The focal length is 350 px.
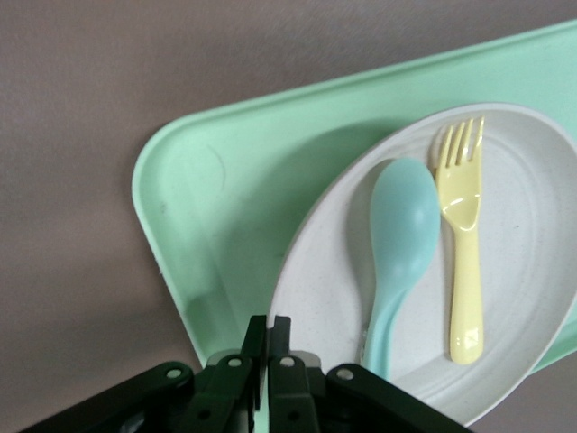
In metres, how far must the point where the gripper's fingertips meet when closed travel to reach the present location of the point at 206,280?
0.047

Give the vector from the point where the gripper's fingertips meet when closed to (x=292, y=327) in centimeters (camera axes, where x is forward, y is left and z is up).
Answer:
(-0.4, -1.1, 1.3)

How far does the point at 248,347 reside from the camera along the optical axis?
13.2 cm

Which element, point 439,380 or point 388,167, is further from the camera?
point 439,380

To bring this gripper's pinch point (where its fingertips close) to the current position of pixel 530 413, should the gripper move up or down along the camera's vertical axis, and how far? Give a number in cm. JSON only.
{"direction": "down", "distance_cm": 11.5}

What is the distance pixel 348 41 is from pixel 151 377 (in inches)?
6.37

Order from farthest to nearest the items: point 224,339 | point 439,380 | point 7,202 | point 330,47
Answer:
point 439,380, point 224,339, point 330,47, point 7,202

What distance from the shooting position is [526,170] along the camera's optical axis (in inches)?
7.14

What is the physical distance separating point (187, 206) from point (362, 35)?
0.382ft

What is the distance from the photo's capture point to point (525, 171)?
18.2 centimetres

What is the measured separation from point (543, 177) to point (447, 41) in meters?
0.088

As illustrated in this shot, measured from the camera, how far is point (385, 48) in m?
0.172

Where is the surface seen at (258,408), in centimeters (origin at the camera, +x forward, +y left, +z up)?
(13.0, 1.2, -7.0)

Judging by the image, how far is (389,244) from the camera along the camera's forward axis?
156mm

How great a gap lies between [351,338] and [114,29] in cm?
17.5

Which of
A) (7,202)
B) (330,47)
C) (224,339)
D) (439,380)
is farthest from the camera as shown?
(439,380)

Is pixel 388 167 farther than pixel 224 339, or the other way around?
pixel 224 339

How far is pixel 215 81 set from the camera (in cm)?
15.2

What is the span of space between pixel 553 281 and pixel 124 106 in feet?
0.810

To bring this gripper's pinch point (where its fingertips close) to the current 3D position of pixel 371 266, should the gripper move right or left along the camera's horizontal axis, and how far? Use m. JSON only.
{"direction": "right", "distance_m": 0.051}

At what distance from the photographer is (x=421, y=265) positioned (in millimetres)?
157

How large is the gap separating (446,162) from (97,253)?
0.167 metres

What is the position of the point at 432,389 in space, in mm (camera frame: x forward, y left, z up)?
(212, -86, -103)

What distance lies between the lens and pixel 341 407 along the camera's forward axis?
0.107 m

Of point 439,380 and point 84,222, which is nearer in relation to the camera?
point 84,222

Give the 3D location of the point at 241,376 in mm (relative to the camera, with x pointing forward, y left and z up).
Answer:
(111, 16, -50)

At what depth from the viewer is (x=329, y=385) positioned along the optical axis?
0.109 metres
